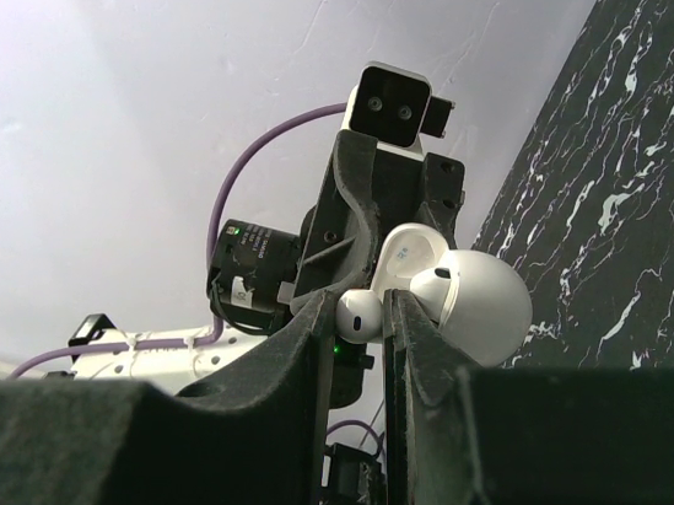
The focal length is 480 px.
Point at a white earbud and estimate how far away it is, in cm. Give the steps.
Location: (357, 315)
Opposite edges: (359, 290), (359, 343)
Size in the image = 343 - 290 = 53 px
Real size ≈ 1.5 cm
Distance = focal length · real size / size in the image = 480 · 1.5 / 53 = 13.6 cm
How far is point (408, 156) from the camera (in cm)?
27.4
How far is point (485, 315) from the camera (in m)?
0.141
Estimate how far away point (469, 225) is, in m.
0.737
